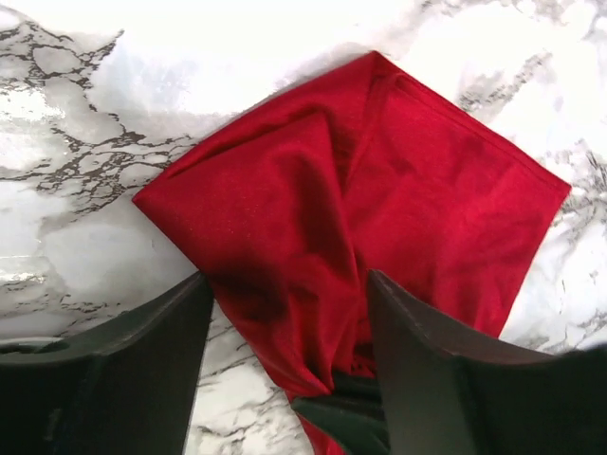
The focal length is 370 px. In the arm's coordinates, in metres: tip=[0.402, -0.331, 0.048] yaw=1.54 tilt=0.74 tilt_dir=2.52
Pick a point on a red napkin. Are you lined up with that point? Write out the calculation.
Red napkin: at (357, 172)
Where the gripper would land if it went straight down: (274, 265)
Gap right in the image ≈ 0.045 m
Gap up in the image ≈ 0.037 m
Image right, in the arm's axes = (cos(yaw), sin(yaw)) = (cos(1.54), sin(1.54)) = (0.031, 1.000)
Image up, in the arm's axes = (-sin(yaw), cos(yaw)) = (-1.000, 0.031)
Move = gap right * image right + gap up * image up = 0.045 * (0.031, 1.000) + 0.037 * (-1.000, 0.031) = (-0.036, 0.046) m
Goal = tip + move = (0.402, -0.331) + (-0.036, 0.046) = (0.366, -0.285) m
Length of the move = sqrt((-0.036)^2 + 0.046^2) = 0.058 m
Lined up (within 0.02 m)? 0.058 >= 0.02, so no
